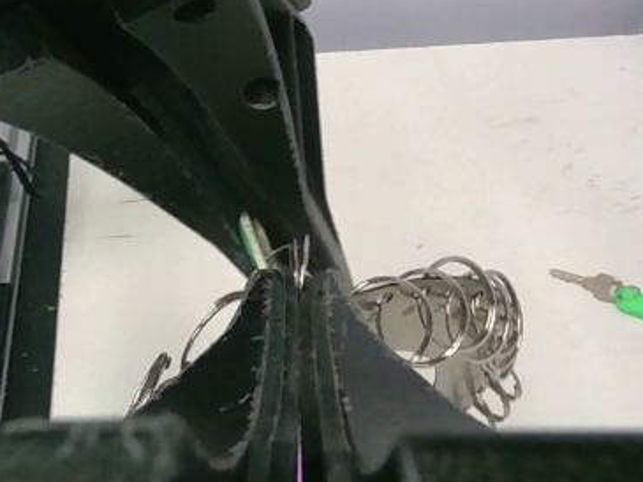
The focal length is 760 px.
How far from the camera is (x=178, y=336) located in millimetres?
524

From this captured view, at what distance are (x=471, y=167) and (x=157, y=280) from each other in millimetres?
291

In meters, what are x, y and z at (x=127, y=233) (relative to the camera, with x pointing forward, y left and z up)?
(0.591, 0.151, 0.007)

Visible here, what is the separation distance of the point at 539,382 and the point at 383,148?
0.260m

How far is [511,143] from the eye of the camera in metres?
0.698

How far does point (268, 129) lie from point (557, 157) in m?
0.571

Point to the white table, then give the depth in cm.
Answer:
[545,155], 68.9 cm

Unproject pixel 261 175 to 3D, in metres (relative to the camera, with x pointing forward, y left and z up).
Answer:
(0.173, 0.014, 0.015)

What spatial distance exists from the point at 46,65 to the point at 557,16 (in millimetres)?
856

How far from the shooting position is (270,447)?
71mm

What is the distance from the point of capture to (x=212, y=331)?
529mm

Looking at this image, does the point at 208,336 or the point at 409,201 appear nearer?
the point at 208,336

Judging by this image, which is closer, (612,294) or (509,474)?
(509,474)

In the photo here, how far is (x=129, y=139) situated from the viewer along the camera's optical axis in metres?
0.156

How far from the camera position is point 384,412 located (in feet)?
0.265

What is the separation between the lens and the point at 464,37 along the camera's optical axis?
34.67 inches

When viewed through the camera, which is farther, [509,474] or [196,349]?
[196,349]

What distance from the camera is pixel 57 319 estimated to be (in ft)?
1.745
